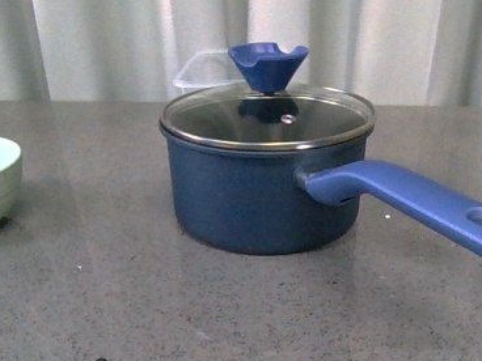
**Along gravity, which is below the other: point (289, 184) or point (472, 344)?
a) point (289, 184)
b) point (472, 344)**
b) point (472, 344)

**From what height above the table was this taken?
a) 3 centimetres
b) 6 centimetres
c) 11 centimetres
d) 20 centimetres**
d) 20 centimetres

